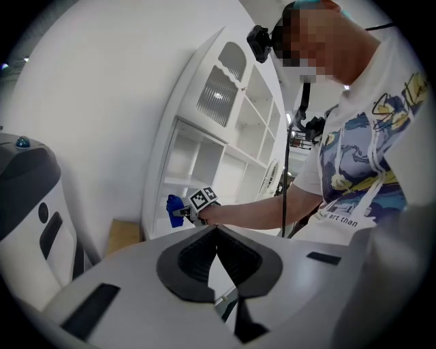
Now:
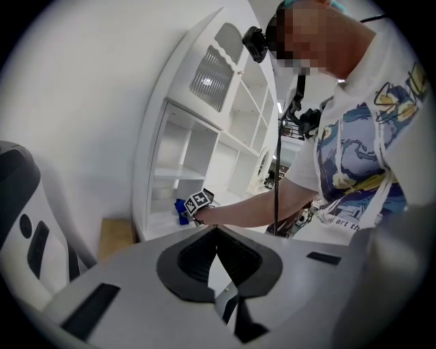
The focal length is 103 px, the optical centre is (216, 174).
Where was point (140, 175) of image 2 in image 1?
[152, 182]
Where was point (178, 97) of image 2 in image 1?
[187, 115]
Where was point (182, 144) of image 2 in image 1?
[192, 156]
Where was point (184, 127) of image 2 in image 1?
[193, 141]
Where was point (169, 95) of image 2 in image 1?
[179, 113]
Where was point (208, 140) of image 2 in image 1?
[215, 152]
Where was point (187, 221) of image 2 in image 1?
hidden
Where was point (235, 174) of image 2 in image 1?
[243, 186]
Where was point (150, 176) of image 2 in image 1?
[160, 183]
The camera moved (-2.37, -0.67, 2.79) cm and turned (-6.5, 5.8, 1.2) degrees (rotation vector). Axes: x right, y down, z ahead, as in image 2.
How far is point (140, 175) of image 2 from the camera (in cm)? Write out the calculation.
Same point in image 1: (152, 182)
Lens distortion: too large to triangulate
Depth by eye ~ 34.6 cm
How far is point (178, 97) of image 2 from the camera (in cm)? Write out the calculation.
Same point in image 1: (187, 115)
Lens distortion: too large to triangulate
Depth by eye ~ 26.3 cm
